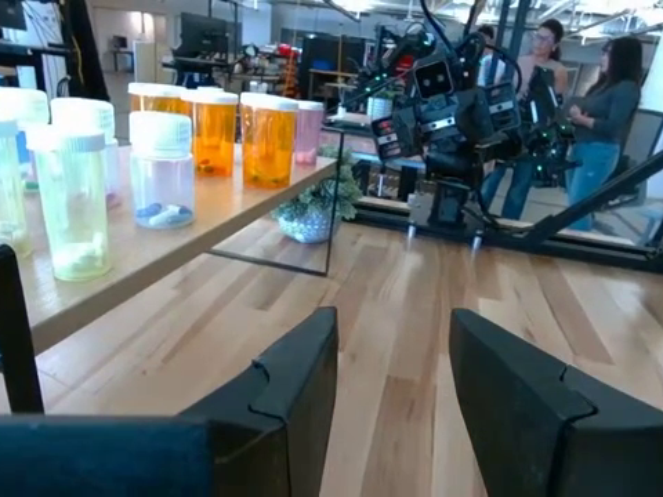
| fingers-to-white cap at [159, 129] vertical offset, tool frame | Up 36mm |
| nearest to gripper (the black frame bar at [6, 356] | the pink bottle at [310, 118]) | The black frame bar |
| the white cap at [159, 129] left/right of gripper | Left |
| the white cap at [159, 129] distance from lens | 236mm |
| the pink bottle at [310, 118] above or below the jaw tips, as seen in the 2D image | Above |
